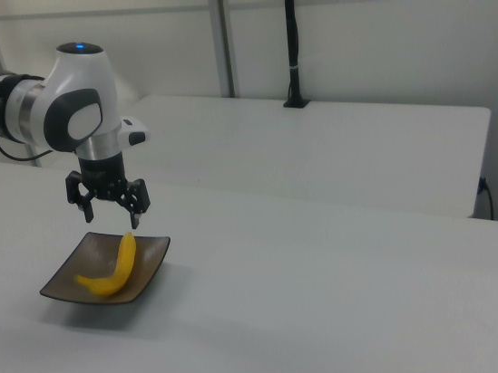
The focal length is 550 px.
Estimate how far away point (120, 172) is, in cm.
96.2
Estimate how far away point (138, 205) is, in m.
0.993
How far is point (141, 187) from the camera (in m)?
0.982
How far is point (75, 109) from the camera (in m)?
0.787
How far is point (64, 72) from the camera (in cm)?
80.0
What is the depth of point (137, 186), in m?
0.971
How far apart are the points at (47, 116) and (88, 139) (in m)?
0.122
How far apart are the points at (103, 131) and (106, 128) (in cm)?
0.8
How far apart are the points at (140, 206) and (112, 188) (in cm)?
5.9
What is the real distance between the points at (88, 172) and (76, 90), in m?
0.177
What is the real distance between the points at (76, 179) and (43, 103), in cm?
24.5
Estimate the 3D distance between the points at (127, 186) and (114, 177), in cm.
3.4
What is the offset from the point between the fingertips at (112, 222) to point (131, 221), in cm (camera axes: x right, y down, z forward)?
4.1, -0.2, -2.9
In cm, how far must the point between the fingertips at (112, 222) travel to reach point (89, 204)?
5.6
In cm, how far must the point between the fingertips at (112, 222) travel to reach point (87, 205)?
5.7
